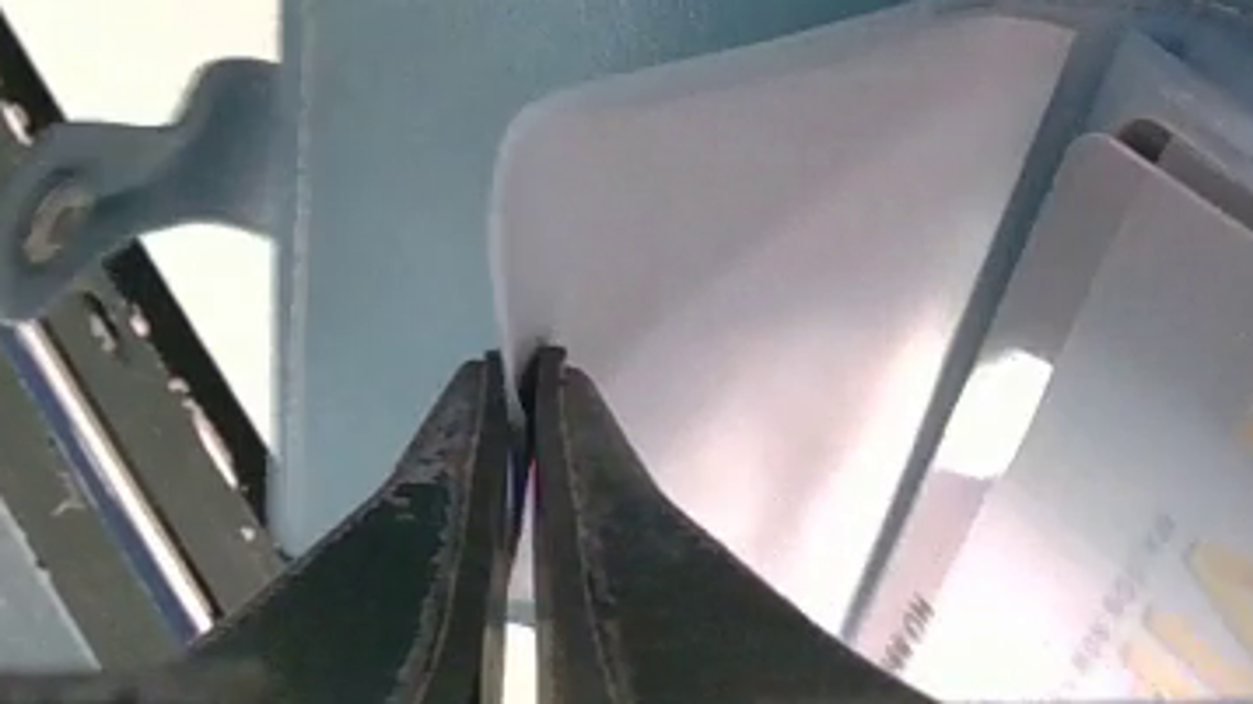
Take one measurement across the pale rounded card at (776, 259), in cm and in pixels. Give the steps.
Actual span ~ 4.7 cm
Endpoints: (504, 150), (956, 331)
Span in the image = sqrt((956 - 504)**2 + (331 - 150)**2) = 487 px
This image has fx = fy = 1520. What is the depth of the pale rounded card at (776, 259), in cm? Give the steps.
Depth = focal length * actual span / span in the image = 1520 * 4.7 / 487 = 14.7 cm
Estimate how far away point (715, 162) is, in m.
0.136
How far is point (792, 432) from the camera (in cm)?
14.7
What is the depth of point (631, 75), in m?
0.136
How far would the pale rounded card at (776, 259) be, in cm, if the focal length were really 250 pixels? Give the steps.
Depth = focal length * actual span / span in the image = 250 * 4.7 / 487 = 2.4 cm
